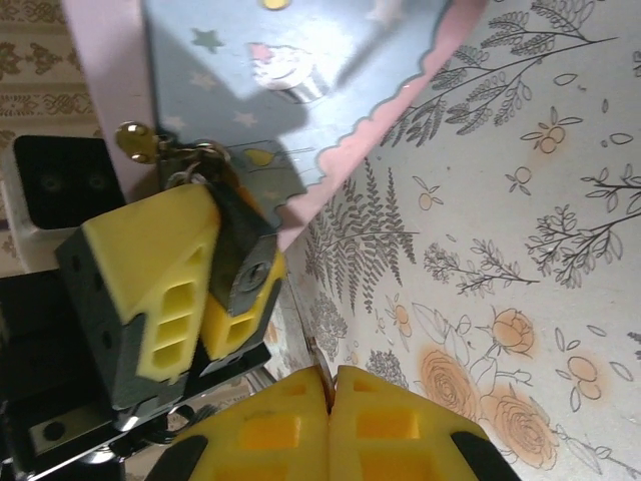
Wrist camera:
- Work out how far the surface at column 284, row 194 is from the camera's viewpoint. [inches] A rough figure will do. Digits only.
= 5
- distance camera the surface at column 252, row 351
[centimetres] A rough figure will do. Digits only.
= 17
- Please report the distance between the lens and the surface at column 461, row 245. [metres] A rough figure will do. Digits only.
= 0.16
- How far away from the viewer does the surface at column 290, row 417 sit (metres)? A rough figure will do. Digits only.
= 0.07
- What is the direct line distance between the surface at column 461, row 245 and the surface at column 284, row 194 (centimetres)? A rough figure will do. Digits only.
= 8
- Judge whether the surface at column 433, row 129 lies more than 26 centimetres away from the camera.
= no
